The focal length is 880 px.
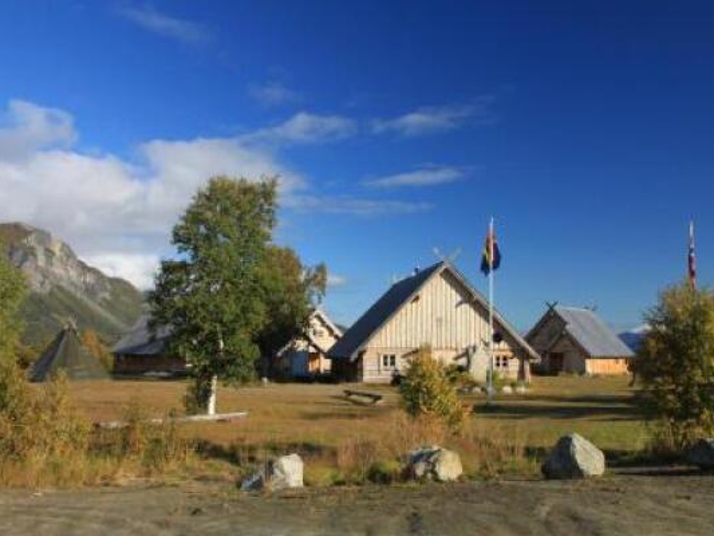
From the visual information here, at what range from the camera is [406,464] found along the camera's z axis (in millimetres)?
15702

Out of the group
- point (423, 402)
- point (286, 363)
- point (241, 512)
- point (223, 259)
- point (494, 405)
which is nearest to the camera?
point (241, 512)

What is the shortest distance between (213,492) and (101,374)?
137ft

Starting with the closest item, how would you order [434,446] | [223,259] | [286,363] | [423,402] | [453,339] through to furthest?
[434,446]
[423,402]
[223,259]
[453,339]
[286,363]

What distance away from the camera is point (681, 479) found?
14746 millimetres

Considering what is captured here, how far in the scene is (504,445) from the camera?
60.2ft

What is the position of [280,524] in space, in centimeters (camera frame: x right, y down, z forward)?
(-99, 332, 1140)

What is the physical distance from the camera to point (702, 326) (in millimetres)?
18557

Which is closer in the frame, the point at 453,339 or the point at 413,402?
the point at 413,402

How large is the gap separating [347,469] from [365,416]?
40.1 ft

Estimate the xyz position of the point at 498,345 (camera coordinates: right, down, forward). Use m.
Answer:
(9.19, 4.98, 57.02)

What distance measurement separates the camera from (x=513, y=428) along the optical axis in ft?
80.0

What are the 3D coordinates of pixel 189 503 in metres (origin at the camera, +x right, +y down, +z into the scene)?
(-2.52, 3.54, 13.26)

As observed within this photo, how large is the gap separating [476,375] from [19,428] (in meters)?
37.0

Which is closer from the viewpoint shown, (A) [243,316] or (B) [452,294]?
(A) [243,316]

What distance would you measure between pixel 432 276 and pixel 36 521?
150 feet

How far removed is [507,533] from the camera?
1065 centimetres

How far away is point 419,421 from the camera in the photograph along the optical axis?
63.2 feet

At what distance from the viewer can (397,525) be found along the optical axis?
11.1 meters

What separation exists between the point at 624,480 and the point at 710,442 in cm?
235

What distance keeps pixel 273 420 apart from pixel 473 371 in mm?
26005

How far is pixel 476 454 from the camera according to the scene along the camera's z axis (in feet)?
57.8

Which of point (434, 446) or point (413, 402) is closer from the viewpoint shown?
point (434, 446)
